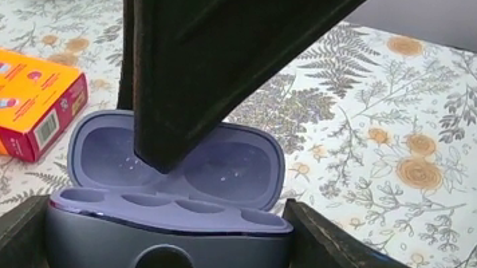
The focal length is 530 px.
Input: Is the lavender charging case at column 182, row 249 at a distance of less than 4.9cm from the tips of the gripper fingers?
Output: Yes.
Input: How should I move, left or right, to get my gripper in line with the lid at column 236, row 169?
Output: Right.
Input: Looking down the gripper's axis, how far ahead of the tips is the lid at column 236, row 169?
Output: Roughly 1.3cm.
